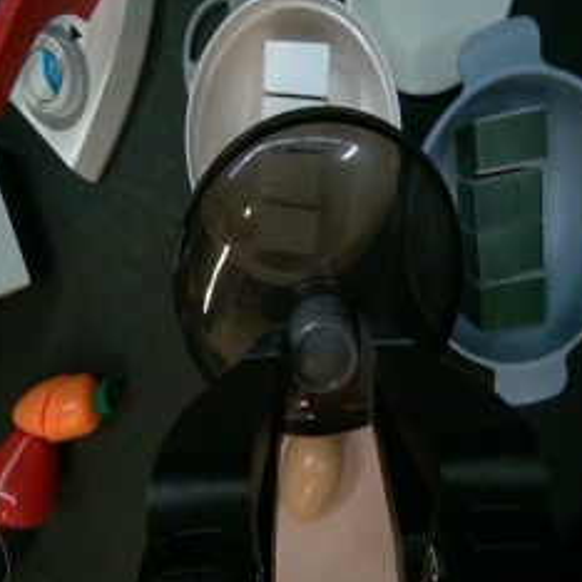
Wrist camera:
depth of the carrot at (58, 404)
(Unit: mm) 293
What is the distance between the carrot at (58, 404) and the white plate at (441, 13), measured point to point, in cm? 33.4
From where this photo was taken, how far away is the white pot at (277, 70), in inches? 8.7
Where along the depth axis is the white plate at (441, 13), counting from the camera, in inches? 9.5
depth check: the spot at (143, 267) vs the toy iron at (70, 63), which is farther spot at (143, 267)
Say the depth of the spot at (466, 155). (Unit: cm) 22.1
